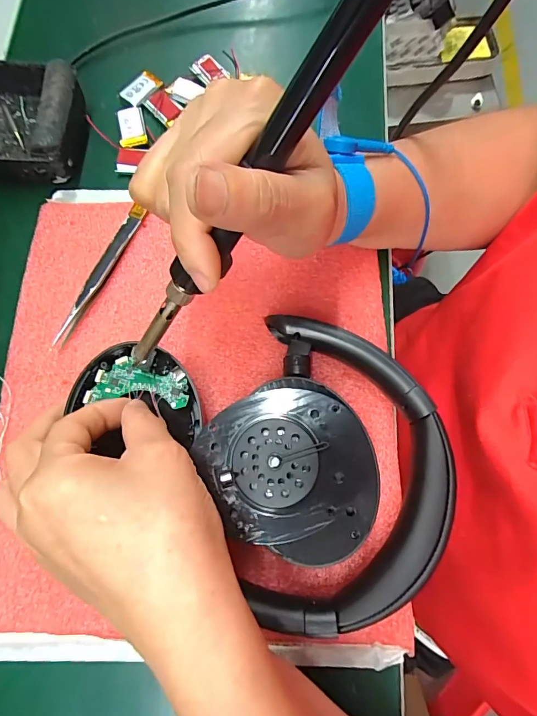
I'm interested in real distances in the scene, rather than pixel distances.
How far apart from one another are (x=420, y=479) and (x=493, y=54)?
0.54 m

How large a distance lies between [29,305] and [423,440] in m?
0.25

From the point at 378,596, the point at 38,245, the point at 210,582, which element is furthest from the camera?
the point at 38,245

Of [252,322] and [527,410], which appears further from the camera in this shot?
[252,322]

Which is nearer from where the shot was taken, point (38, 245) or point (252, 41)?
point (38, 245)

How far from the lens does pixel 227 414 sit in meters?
0.21

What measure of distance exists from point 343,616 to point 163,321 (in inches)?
6.36

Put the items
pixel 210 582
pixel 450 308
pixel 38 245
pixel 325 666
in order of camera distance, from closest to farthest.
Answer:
pixel 210 582
pixel 325 666
pixel 38 245
pixel 450 308

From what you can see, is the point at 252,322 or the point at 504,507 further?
the point at 252,322

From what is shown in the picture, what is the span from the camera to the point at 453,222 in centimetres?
25.7

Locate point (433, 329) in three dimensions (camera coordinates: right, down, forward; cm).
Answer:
(12.5, -2.2, 32.2)

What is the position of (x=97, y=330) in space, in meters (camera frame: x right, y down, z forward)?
(-0.108, -0.017, 0.258)

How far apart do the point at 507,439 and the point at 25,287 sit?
0.29 meters

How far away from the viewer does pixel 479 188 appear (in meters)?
0.25

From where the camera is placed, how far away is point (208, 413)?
0.800 feet

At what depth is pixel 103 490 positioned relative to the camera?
152 millimetres

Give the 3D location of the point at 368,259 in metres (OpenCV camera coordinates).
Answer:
(0.064, -0.063, 0.269)

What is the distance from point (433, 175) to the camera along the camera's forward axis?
0.24 metres

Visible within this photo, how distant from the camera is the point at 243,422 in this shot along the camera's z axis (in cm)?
20.9

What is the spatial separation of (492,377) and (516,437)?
0.109 ft

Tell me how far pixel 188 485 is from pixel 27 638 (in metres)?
0.15

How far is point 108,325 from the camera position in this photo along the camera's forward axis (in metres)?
0.26

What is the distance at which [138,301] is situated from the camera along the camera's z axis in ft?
0.86
